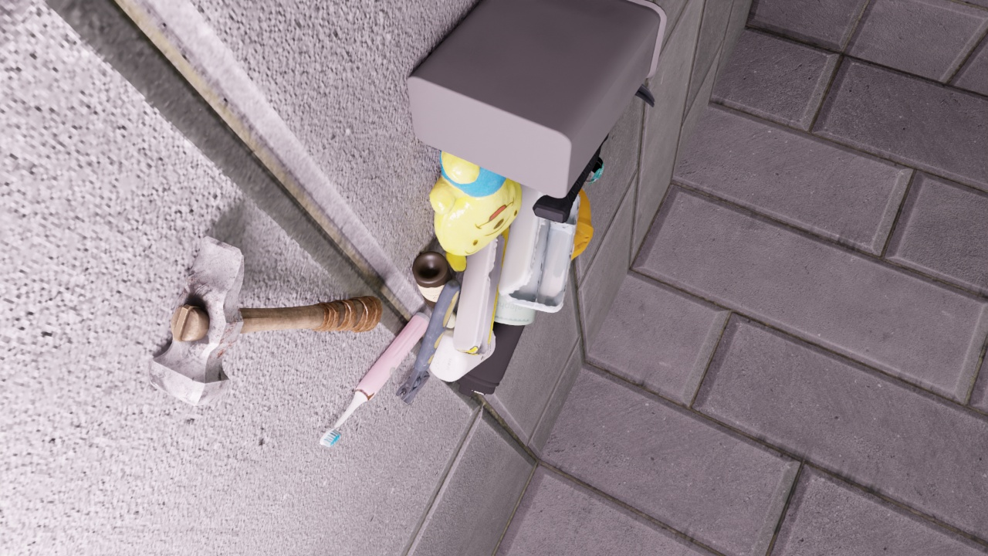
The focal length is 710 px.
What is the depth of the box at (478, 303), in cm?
100.6
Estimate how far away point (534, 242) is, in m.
0.953
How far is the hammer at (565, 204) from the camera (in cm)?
101.2
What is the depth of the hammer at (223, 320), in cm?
65.1
